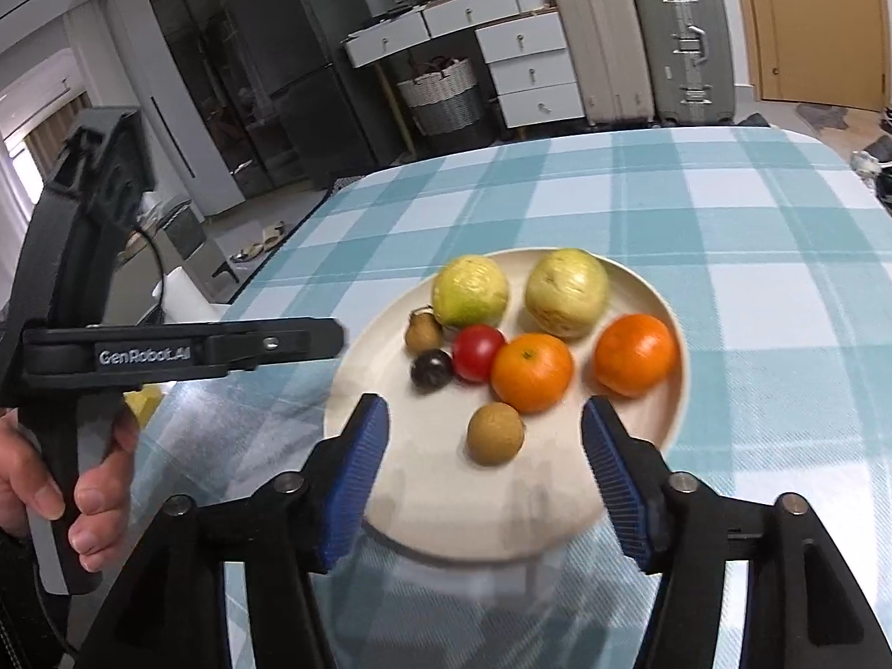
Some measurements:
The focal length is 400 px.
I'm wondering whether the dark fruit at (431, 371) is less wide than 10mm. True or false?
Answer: False
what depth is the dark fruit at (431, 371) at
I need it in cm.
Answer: 22.4cm
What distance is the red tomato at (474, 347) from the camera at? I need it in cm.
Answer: 21.6cm
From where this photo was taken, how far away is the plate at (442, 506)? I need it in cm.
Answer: 17.8cm
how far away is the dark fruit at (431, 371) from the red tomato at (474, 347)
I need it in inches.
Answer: 1.2in
